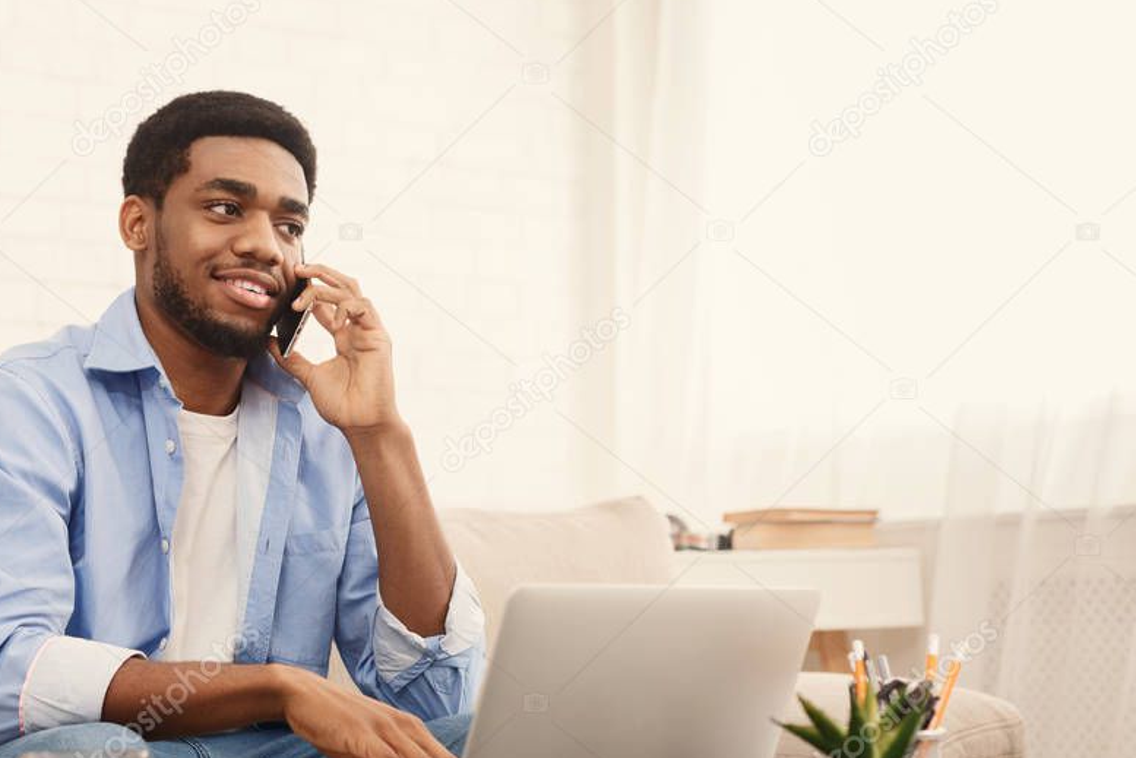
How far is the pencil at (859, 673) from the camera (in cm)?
126.6
